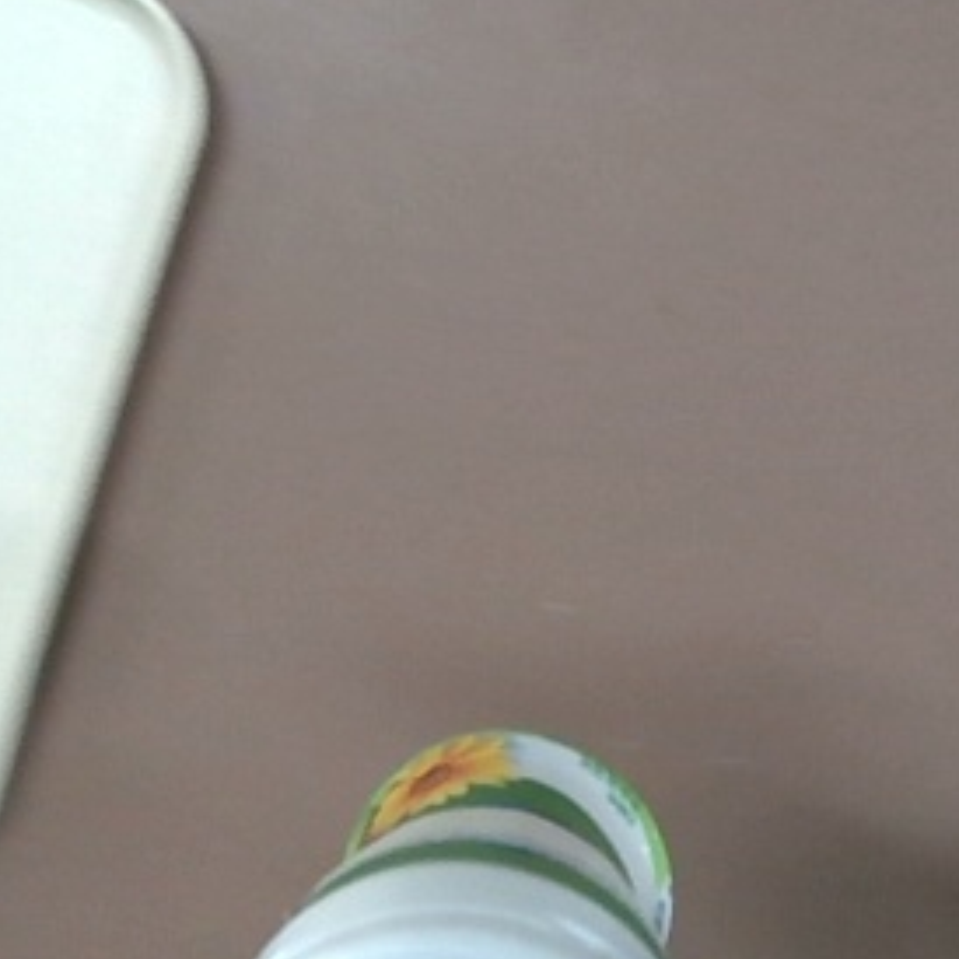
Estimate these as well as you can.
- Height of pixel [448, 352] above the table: 0 centimeters
